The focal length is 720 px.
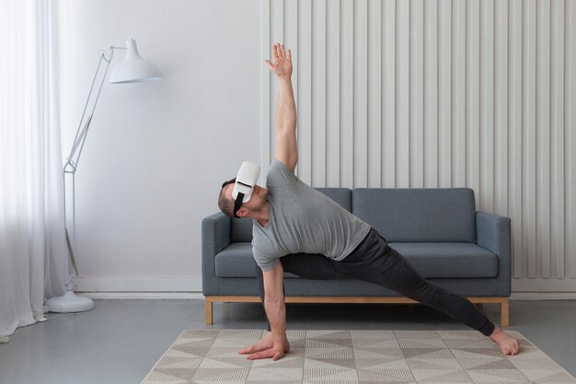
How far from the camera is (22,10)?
426 centimetres

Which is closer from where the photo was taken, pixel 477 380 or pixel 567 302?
pixel 477 380

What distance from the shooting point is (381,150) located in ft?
16.1

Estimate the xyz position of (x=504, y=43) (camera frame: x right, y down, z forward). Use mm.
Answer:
(1456, -995, 4852)

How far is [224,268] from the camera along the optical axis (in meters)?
4.05

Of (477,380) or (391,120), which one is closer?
(477,380)

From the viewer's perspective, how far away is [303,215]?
3139 mm

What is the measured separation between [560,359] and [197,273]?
253 cm

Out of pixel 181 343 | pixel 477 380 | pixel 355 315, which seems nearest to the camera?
pixel 477 380

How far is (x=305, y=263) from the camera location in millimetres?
3344

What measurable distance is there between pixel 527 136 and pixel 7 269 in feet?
11.1

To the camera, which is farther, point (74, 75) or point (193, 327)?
point (74, 75)

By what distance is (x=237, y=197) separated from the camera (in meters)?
3.01

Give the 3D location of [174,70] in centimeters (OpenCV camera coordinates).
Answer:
(-78, -83, 496)

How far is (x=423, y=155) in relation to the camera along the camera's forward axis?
490 cm

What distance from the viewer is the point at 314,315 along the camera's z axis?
4.36 metres

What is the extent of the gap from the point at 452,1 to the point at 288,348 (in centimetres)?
273

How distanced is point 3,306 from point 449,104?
3.06 m

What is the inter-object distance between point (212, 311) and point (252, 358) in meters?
0.87

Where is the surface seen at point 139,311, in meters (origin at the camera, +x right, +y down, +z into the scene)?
(-0.92, 0.74, 4.48)

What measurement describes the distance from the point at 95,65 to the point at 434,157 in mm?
2406

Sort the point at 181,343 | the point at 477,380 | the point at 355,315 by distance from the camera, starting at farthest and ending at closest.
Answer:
1. the point at 355,315
2. the point at 181,343
3. the point at 477,380

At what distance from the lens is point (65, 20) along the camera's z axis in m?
4.96
